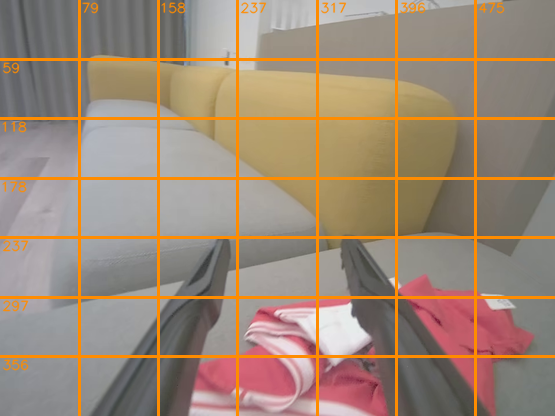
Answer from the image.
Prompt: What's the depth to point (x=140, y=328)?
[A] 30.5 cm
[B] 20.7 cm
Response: [A]

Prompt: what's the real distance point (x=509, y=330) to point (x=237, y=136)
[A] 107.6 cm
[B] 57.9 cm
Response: [A]

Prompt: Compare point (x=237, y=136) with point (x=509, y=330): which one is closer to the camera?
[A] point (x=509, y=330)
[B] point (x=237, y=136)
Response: [A]

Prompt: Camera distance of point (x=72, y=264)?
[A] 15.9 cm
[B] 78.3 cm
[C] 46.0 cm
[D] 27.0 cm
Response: [C]

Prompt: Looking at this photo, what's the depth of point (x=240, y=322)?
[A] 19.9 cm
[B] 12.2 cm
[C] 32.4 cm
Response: [C]

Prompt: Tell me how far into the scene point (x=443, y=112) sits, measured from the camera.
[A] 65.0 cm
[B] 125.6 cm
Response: [A]

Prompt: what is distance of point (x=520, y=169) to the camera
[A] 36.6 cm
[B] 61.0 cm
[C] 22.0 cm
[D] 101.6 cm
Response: [B]

